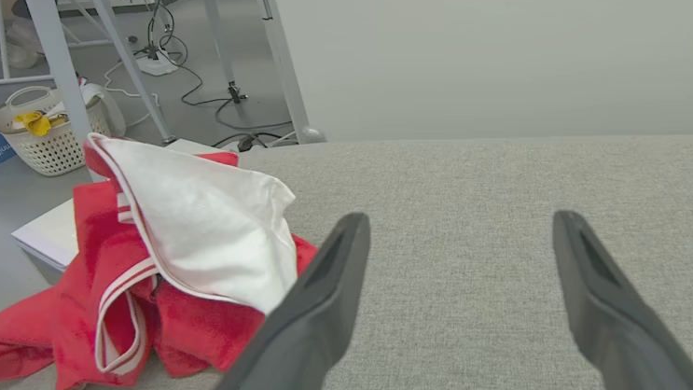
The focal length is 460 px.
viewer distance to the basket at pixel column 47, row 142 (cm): 117
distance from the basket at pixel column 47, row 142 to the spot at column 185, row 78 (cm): 58
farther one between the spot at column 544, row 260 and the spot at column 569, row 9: spot at column 569, row 9
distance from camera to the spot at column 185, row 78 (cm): 166
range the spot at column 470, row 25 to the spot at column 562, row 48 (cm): 12
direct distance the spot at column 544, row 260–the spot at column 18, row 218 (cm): 117
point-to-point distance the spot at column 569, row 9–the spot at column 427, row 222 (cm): 37
